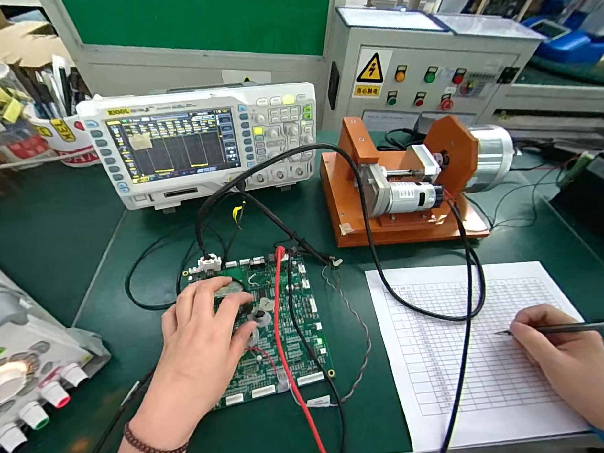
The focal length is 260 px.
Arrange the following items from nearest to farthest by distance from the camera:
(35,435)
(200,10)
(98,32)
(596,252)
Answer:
(35,435) < (596,252) < (98,32) < (200,10)

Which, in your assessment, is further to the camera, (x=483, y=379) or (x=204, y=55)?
(x=204, y=55)

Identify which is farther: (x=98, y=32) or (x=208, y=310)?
(x=98, y=32)

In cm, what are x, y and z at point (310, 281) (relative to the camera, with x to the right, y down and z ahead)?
(1.2, 8.3, 38.5)

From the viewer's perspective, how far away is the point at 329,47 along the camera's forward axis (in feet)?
3.399

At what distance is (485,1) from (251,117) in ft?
5.262

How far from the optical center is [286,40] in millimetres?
1761

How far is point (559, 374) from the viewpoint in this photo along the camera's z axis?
0.898 feet

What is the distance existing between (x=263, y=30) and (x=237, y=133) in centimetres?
177.0

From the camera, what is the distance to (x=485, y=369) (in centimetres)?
31.5

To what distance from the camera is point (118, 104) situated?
0.314 metres

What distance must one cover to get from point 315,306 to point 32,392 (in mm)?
301

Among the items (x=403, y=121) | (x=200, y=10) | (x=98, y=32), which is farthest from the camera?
(x=200, y=10)

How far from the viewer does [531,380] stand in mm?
308

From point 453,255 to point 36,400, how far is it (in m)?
0.547

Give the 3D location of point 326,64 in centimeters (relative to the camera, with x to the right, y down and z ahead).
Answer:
(10.4, -68.1, 108.2)

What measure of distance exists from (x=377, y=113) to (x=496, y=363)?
3.015 ft

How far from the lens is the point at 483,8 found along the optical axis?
126.1 cm

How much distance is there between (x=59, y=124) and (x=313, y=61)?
0.958 metres

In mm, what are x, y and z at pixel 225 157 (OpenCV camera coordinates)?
(-121, -107, 402)

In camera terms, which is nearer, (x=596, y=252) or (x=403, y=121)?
(x=596, y=252)

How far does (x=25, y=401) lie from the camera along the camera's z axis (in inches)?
9.50

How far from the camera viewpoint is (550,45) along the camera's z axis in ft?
5.345
